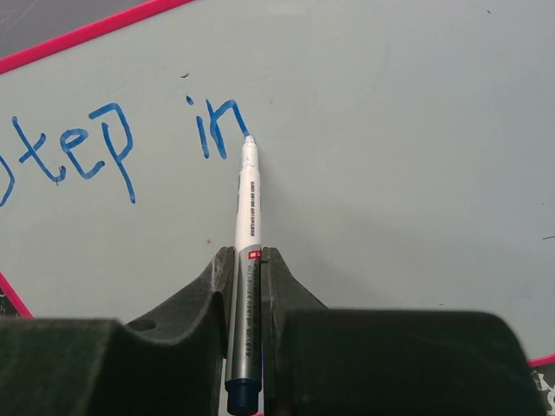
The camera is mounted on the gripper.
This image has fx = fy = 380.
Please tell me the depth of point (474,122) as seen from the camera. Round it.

Point (474,122) sits about 7 in away.

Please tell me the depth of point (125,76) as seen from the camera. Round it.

Point (125,76) sits about 7 in away.

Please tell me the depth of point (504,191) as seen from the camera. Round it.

Point (504,191) sits about 8 in away.

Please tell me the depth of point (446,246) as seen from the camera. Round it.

Point (446,246) sits about 8 in away.

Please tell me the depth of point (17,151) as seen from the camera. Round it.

Point (17,151) sits about 8 in away.

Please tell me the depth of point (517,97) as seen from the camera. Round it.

Point (517,97) sits about 7 in away.

